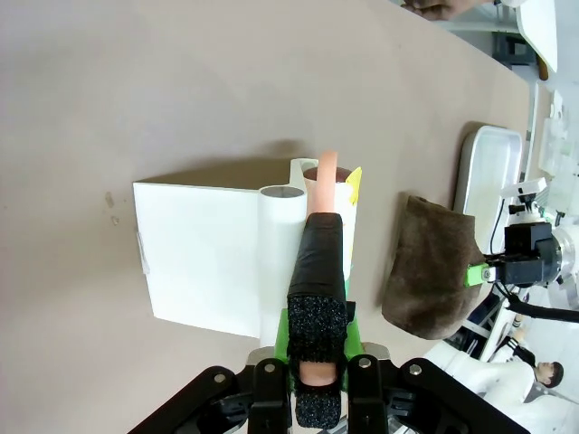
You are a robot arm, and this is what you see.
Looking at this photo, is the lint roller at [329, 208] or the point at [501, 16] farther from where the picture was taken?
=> The point at [501, 16].
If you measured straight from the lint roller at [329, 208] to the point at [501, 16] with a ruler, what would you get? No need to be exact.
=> 44 inches.
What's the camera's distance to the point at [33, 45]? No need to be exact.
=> 5 inches.
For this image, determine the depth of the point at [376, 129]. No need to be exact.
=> 12 inches.
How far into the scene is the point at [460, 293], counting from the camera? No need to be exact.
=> 14 inches.
